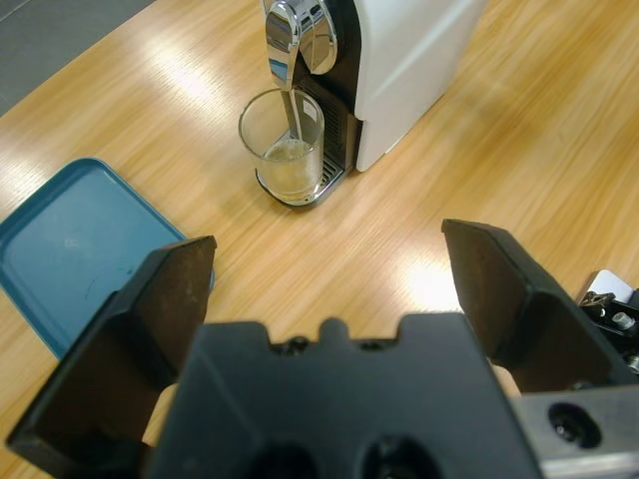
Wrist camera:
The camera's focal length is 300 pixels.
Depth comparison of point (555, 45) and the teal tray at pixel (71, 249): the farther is point (555, 45).
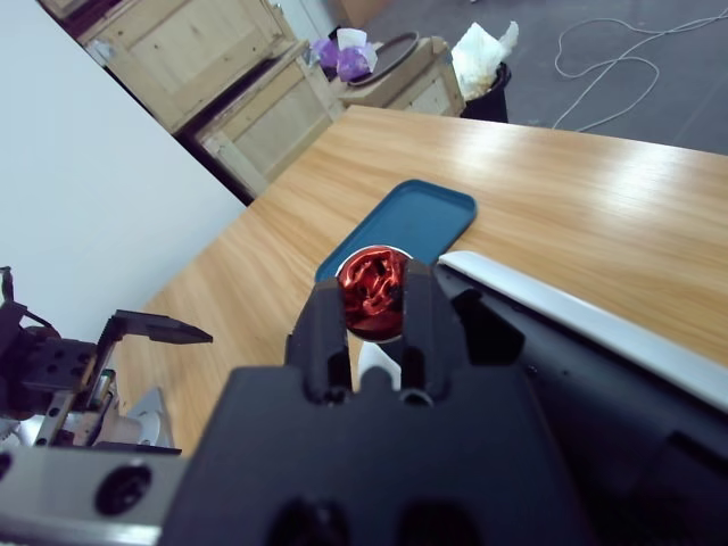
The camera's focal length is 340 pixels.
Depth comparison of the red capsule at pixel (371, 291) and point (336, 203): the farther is point (336, 203).
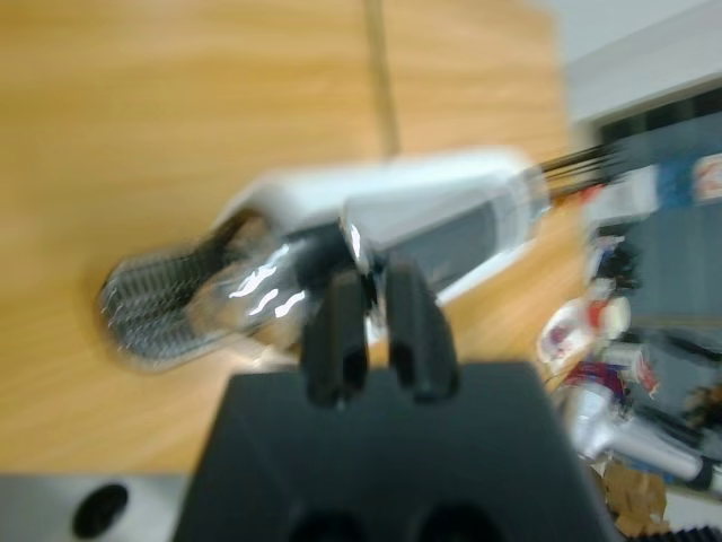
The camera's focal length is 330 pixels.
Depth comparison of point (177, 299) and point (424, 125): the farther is point (424, 125).
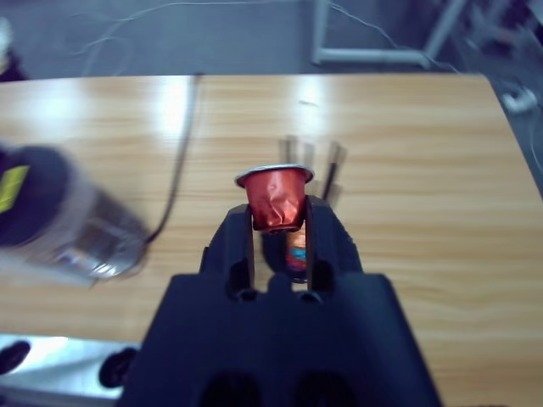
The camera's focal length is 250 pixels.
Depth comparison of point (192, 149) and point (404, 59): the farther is point (404, 59).
